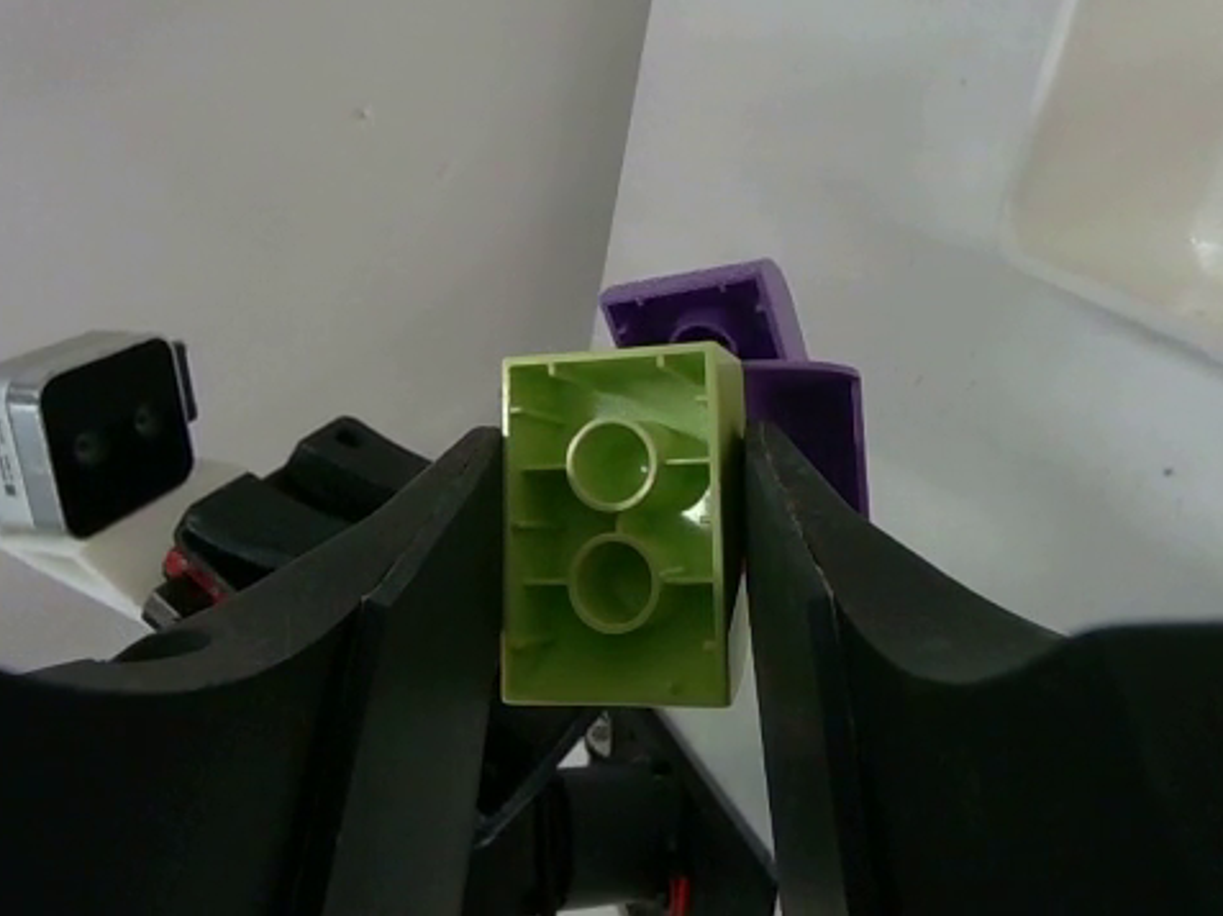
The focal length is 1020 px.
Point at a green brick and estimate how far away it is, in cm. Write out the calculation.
Pixel: (621, 440)
Edges: (624, 350), (624, 704)
Size in the image = 704 - 350 = 354 px
Physical size ~ 4.5 cm
Distance = focal length * physical size / size in the image = 1020 * 4.5 / 354 = 13.0 cm
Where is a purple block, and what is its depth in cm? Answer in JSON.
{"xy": [742, 306], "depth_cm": 18.6}
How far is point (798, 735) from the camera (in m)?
0.08
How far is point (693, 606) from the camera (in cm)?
12.8
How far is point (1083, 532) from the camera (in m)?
0.30
